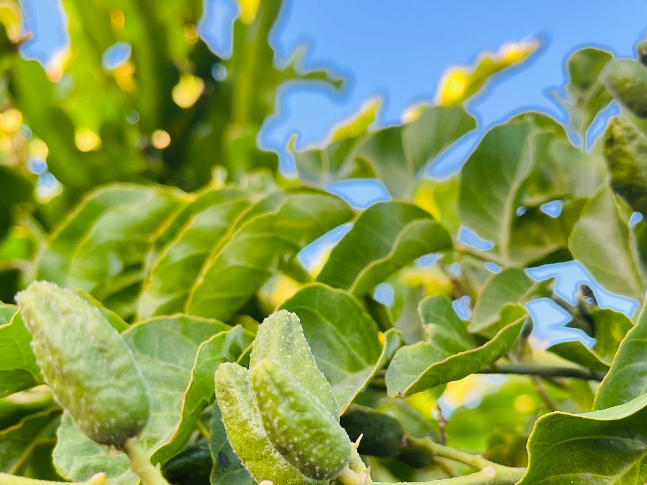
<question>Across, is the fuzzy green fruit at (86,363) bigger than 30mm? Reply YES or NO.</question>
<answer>NO.</answer>
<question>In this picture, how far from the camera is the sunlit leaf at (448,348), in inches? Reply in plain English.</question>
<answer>The distance from the camera to the sunlit leaf at (448,348) is 10in.</answer>
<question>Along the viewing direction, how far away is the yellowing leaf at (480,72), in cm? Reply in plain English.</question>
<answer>The range from the camera to the yellowing leaf at (480,72) is 46cm.</answer>
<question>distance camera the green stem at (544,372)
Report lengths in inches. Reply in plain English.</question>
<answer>Measured from the camera, the green stem at (544,372) is 11in away.</answer>
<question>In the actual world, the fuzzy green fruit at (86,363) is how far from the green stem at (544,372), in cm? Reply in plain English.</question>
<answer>Measured point to point, the fuzzy green fruit at (86,363) and the green stem at (544,372) are 13cm apart.</answer>
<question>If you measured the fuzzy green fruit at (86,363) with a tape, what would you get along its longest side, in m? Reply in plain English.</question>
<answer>Physically, the fuzzy green fruit at (86,363) is about 0.03m in length.</answer>
